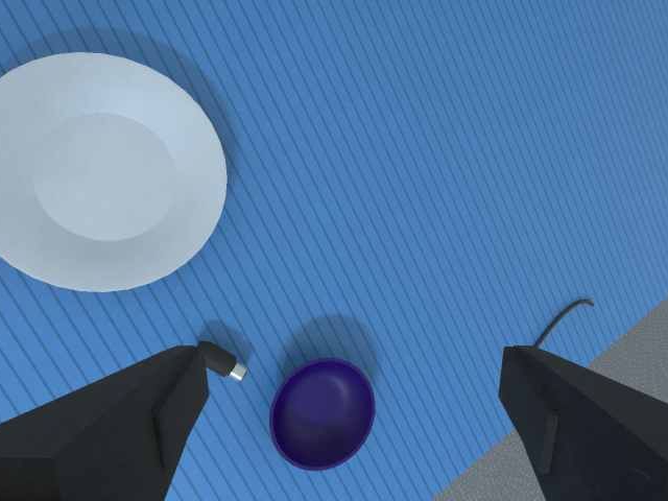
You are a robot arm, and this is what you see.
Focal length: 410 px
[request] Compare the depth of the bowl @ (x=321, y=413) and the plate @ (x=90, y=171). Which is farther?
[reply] That would be the bowl.
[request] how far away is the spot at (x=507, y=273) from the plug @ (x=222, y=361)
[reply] Close to 30.3 cm.
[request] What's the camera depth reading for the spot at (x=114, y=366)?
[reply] The spot at (x=114, y=366) sits about 31.2 cm away.
